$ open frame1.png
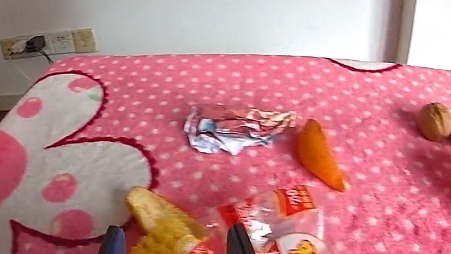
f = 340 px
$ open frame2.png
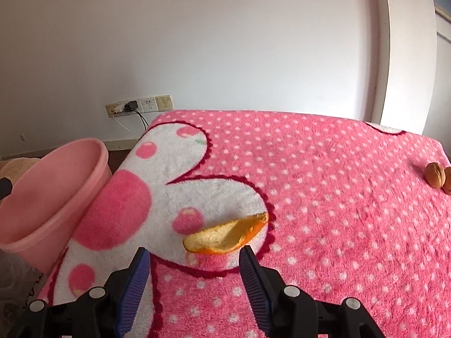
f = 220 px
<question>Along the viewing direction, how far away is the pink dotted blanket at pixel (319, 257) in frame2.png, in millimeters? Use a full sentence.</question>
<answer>Measured from the camera, the pink dotted blanket at pixel (319, 257) in frame2.png is 145 mm away.</answer>
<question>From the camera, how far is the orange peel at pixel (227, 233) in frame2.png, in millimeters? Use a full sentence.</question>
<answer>The camera's distance to the orange peel at pixel (227, 233) in frame2.png comes out to 169 mm.</answer>
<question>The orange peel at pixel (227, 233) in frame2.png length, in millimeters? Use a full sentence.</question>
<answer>Measured along its longest side, the orange peel at pixel (227, 233) in frame2.png is about 66 mm.</answer>
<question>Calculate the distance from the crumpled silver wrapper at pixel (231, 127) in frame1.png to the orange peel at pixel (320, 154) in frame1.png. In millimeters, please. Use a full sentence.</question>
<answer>The vector from the crumpled silver wrapper at pixel (231, 127) in frame1.png to the orange peel at pixel (320, 154) in frame1.png has a length of 71 mm.</answer>
